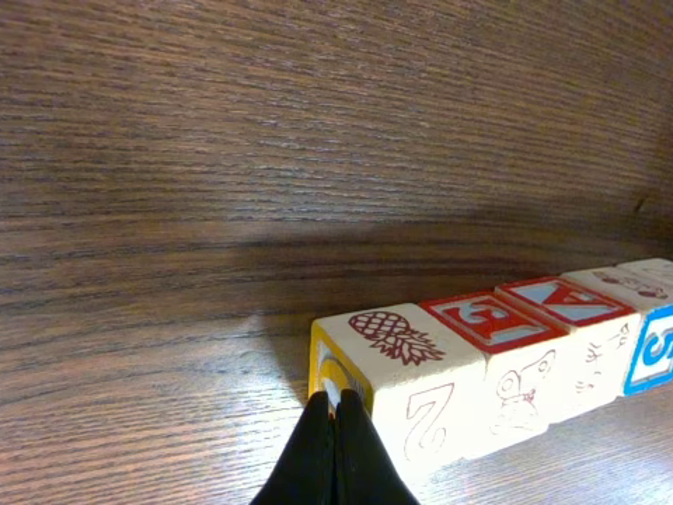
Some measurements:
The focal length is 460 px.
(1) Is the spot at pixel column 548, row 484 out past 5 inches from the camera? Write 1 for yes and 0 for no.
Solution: 1
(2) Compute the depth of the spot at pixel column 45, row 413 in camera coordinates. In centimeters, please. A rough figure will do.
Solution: The distance between the lens and the spot at pixel column 45, row 413 is 9 centimeters.
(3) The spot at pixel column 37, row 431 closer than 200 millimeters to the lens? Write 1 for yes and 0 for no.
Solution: 1
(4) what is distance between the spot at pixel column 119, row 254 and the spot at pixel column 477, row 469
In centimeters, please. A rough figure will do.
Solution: The spot at pixel column 119, row 254 and the spot at pixel column 477, row 469 sit about 15 centimeters from each other.
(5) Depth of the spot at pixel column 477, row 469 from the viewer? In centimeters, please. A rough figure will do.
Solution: Measured from the camera, the spot at pixel column 477, row 469 is 17 centimeters away.
